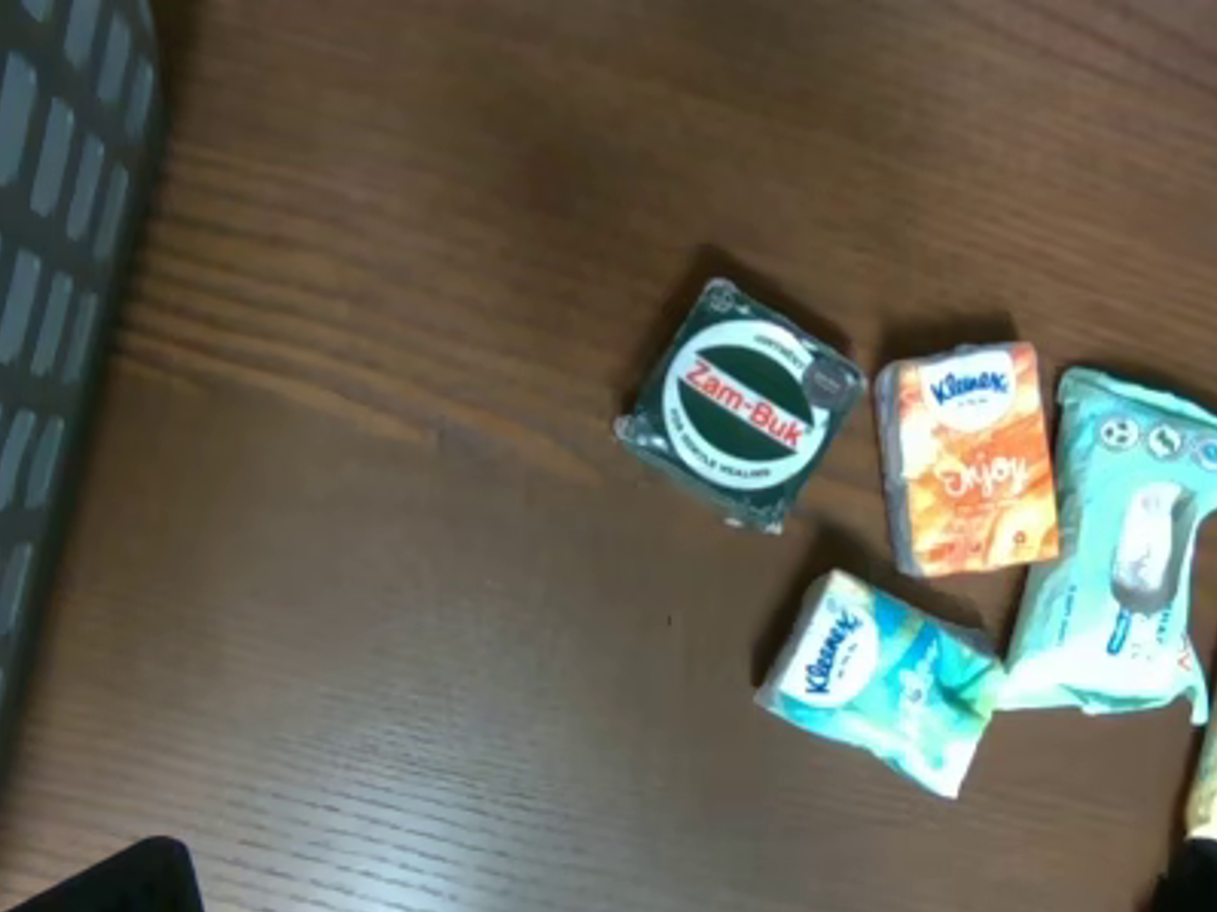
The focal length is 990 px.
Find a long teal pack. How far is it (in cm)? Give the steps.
Location: (1160, 462)
Edges: (1120, 709), (1178, 397)
Size in the image = √((1178 − 1120)² + (709 − 397)²) = 317 px
True size ≈ 11.1 cm
Depth = focal length × true size ÷ size in the image = 990 × 11.1 ÷ 317 = 34.7 cm
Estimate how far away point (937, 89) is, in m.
0.36
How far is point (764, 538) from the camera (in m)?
0.35
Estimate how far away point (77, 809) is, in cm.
32.3
